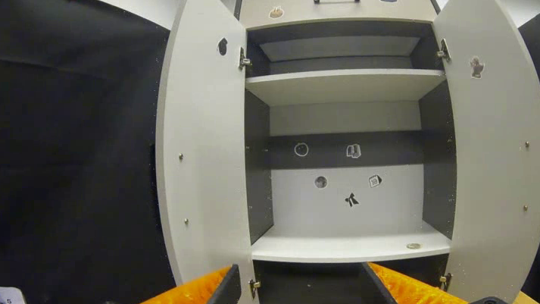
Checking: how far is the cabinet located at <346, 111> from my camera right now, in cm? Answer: approximately 72.3 centimeters
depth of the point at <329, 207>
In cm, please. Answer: approximately 72.8 centimeters
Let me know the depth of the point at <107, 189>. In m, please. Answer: approximately 0.816 meters
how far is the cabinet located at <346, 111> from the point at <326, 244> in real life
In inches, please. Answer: approximately 17.9 inches
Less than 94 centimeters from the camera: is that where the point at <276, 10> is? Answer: yes
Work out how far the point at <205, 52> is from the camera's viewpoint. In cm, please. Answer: approximately 36.9 centimeters
